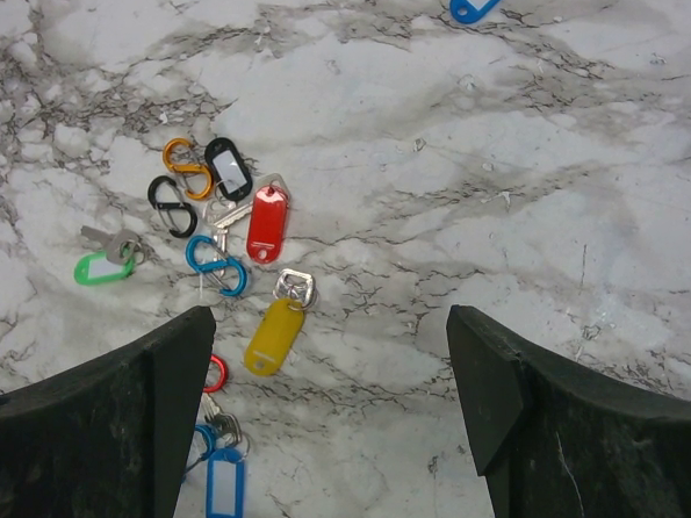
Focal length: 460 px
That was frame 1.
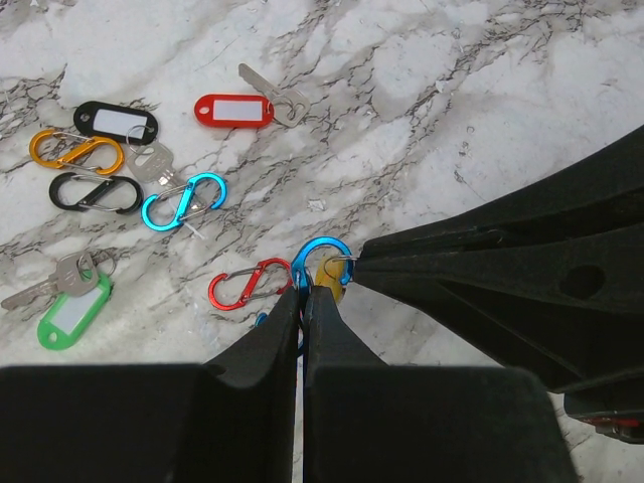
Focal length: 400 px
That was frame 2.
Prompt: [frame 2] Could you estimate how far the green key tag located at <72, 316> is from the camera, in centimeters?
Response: about 22 centimetres

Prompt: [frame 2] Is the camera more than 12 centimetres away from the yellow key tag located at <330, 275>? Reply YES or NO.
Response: YES

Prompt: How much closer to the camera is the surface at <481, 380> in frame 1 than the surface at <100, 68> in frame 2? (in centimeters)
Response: 12 centimetres

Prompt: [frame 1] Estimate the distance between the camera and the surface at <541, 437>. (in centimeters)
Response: about 8 centimetres

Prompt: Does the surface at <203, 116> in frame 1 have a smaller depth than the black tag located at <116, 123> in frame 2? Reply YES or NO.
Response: NO

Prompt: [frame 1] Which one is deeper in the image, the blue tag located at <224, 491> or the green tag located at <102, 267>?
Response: the green tag

